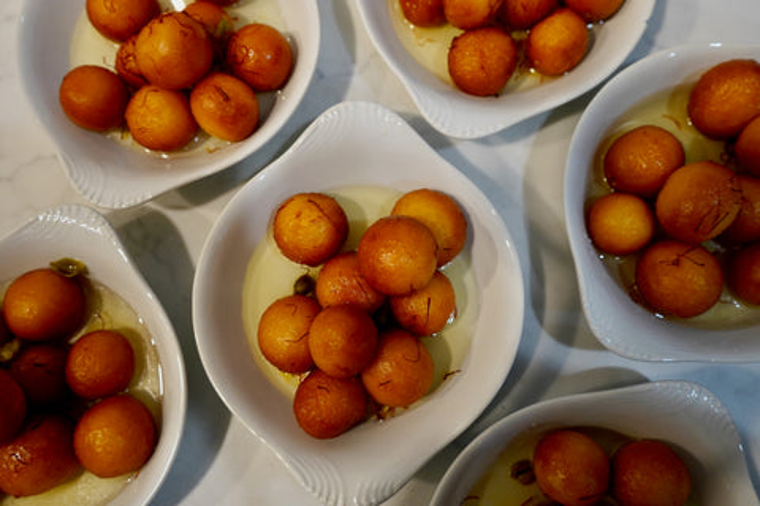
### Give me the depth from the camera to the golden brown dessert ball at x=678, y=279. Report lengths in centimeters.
39.7 cm

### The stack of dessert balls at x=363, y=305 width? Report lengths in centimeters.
8.0 cm

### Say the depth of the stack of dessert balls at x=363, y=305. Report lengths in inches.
15.8 in

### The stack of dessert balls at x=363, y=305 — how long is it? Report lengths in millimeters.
112 mm

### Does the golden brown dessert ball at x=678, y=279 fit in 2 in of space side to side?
yes

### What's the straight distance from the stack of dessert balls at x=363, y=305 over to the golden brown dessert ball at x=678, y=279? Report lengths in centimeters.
13.4 cm

